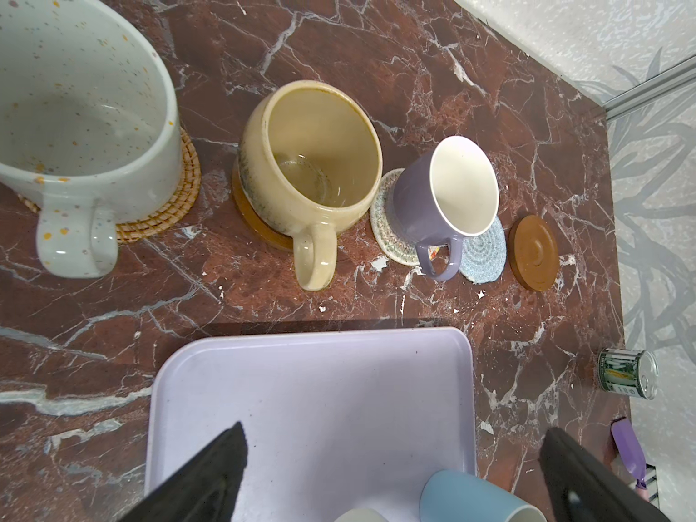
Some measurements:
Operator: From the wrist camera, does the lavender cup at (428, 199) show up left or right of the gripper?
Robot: right
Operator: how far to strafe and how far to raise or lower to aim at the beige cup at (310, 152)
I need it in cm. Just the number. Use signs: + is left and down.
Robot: [7.3, -5.3]
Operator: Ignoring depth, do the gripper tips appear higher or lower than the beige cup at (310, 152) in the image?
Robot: lower
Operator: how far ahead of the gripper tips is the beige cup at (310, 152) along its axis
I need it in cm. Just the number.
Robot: 22.8
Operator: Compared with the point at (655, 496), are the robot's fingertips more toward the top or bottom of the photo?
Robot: top
